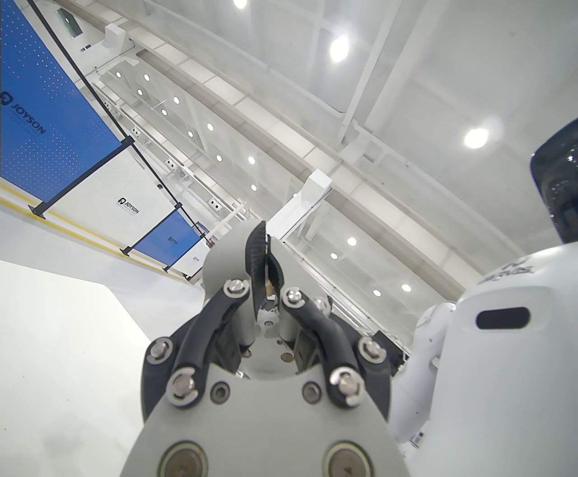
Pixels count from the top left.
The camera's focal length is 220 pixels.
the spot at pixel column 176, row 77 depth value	592 cm.
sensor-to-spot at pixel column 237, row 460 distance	5 cm.
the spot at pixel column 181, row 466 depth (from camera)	5 cm.
